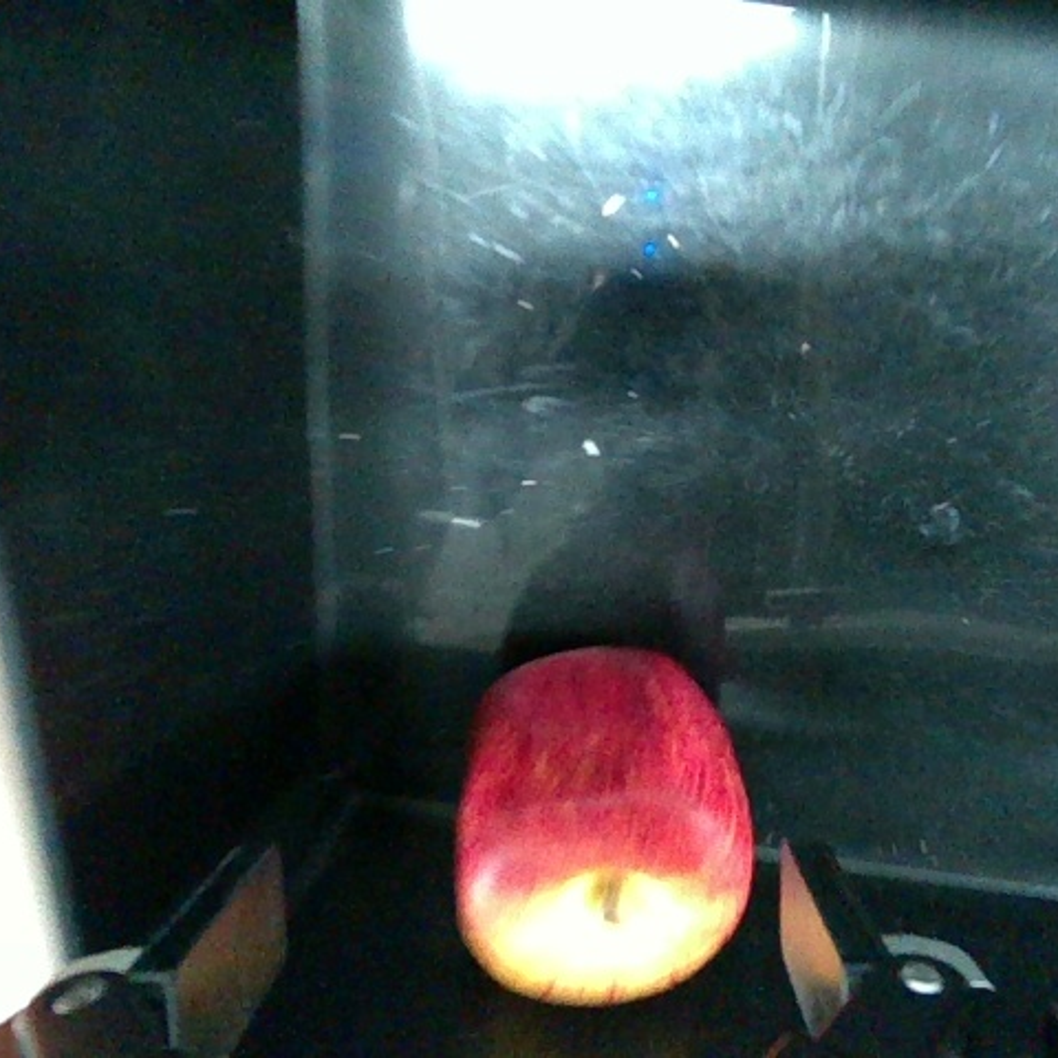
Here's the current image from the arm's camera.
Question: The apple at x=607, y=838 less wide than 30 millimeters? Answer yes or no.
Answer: No

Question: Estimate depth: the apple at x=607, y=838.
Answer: 0.170 meters

